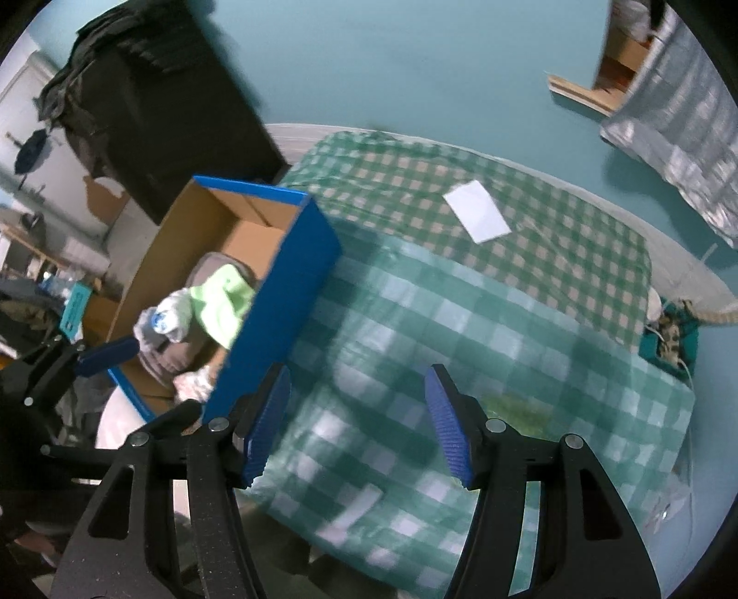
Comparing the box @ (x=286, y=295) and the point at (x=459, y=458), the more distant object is the box @ (x=286, y=295).
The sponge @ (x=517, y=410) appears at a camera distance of 25.2 cm.
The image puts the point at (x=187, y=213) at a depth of 35.1 cm.
